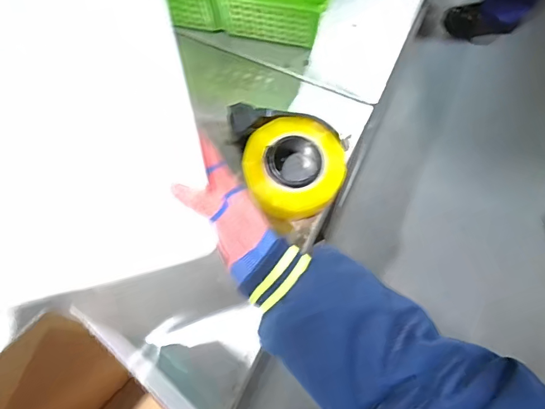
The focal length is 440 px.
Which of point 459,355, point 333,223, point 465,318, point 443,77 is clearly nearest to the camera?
point 459,355

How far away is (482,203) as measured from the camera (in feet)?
4.502

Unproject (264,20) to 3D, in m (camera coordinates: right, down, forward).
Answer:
(-0.012, -0.271, 0.656)

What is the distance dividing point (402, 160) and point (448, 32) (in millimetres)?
511

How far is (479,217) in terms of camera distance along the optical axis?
137.2 cm

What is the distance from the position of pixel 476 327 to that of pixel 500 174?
47.7cm

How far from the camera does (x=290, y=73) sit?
687mm

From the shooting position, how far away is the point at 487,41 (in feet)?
4.977

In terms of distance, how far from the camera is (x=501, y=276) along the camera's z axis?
1.336 meters

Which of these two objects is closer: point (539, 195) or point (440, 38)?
point (539, 195)

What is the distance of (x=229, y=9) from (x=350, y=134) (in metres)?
0.256

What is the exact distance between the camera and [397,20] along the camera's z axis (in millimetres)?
733

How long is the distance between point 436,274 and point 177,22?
1.102 meters

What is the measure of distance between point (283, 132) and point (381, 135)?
0.951m

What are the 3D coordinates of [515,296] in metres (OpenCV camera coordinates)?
(0.721, 0.274, 1.319)

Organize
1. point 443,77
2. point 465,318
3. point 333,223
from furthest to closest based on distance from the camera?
point 443,77, point 465,318, point 333,223

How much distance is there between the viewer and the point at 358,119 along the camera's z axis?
2.206 feet

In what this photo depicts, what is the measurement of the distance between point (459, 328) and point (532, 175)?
51.3cm

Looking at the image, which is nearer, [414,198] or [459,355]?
[459,355]

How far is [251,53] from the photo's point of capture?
72.0 cm

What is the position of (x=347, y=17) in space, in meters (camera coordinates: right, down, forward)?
(0.123, -0.307, 0.732)

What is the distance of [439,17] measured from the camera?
1.587 metres
